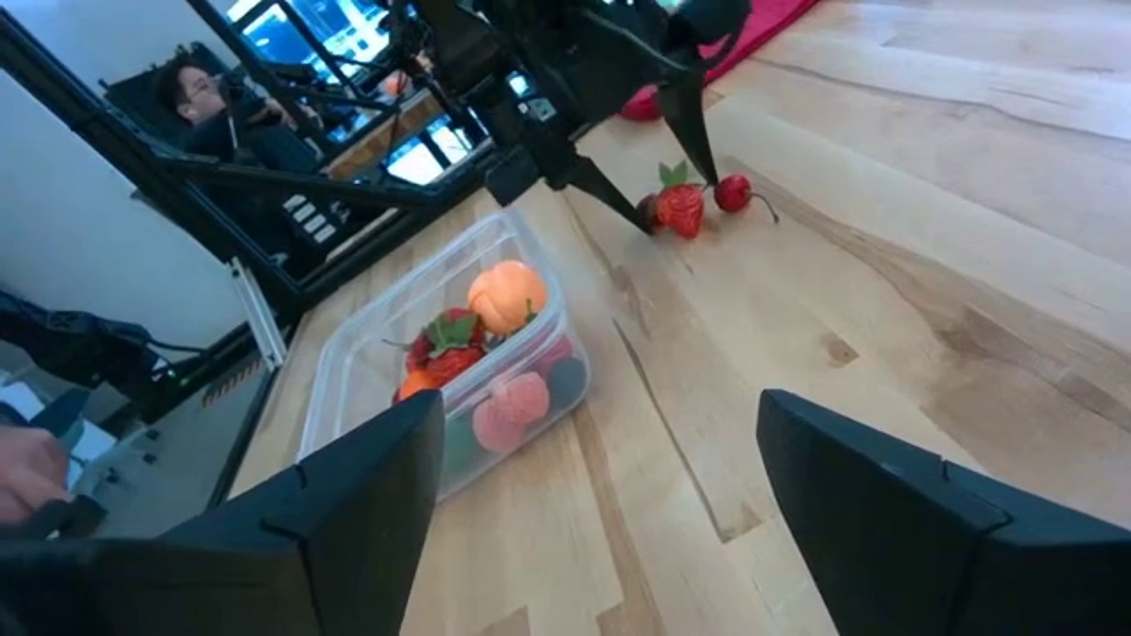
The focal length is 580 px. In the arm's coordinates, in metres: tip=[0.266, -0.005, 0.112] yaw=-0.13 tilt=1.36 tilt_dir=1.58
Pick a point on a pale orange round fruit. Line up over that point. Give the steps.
Pale orange round fruit: at (508, 294)
Going straight down, the gripper lands: below the picture
Offset right in the picture ≈ -0.107 m
Offset up in the picture ≈ 0.233 m
Picture right, in the arm's axes = (cos(yaw), sin(yaw)) = (cos(-0.13), sin(-0.13)) = (0.992, -0.130)
Picture up, in the arm's axes = (-sin(yaw), cos(yaw)) = (0.130, 0.992)
Move = offset right · picture right + offset up · picture up = -0.107 · (0.992, -0.130) + 0.233 · (0.130, 0.992) = (-0.076, 0.245) m
Target = tip + move = (0.266, -0.005) + (-0.076, 0.245) = (0.190, 0.240) m
Distance to move = √((-0.076)² + 0.245²) = 0.257 m
Lined up already (within 0.02 m)? 0.257 ≥ 0.02, so no
